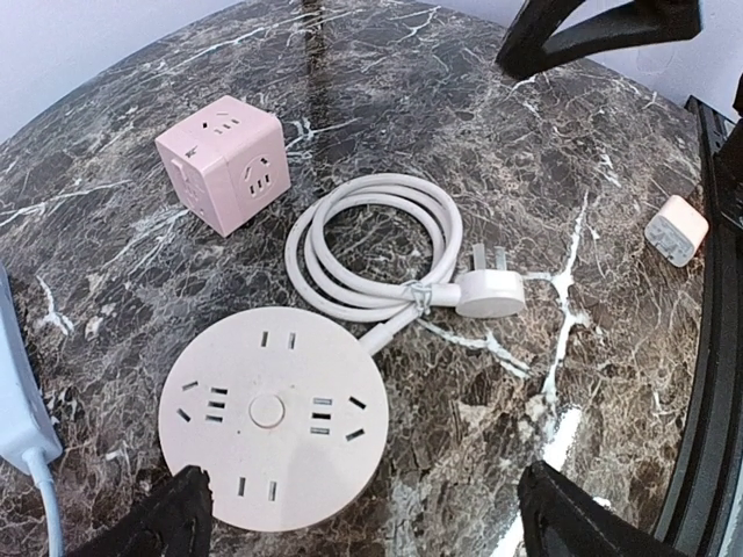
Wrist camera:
<question>Are both of these false from the camera's view: 'the pink cube socket near (223, 156) is left of the gripper' and 'the gripper is right of the pink cube socket near (223, 156)'?</question>
<answer>no</answer>
<question>Hauling the plug near (491, 290) over to the pink cube socket near (223, 156), which side of the plug near (491, 290) is the leading side, right or left?</question>
<answer>left</answer>
<question>Poking the plug near (491, 290) so it moves toward the image's vertical centre line: left or right side?</question>
<answer>right</answer>
